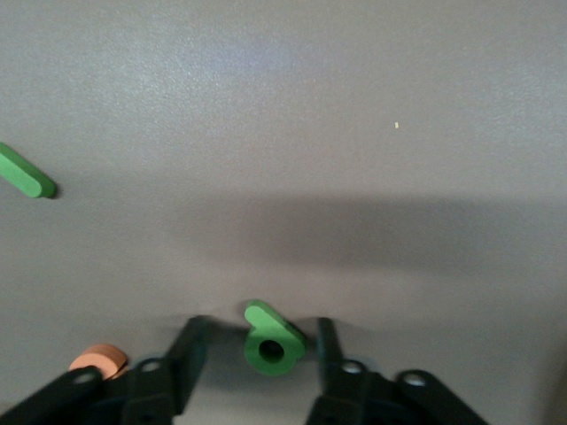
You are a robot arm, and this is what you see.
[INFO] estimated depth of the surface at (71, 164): 15 centimeters
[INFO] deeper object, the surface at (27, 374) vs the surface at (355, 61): the surface at (27, 374)
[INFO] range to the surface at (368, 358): 16 centimeters
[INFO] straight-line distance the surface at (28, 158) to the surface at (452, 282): 19 centimeters
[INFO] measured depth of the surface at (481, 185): 14 centimeters
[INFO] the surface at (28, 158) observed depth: 15 centimeters
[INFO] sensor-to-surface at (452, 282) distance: 15 centimeters
